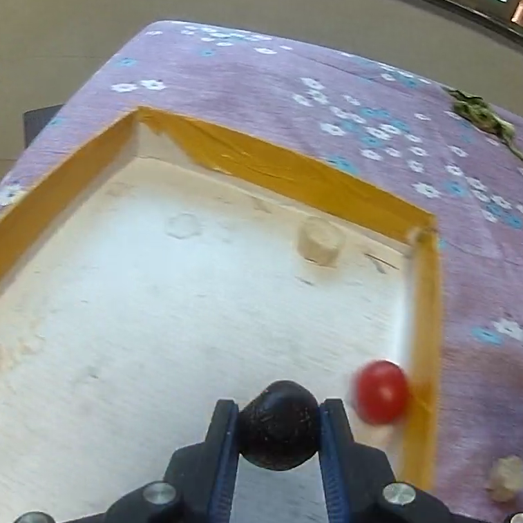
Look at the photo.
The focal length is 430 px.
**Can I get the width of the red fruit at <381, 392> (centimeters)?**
2.9 cm

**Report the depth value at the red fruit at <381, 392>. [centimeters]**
19.8 cm

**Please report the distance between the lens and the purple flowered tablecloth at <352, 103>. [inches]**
18.1 in

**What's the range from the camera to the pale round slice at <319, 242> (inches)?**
10.5 in

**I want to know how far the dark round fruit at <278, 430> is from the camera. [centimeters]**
11.3 cm

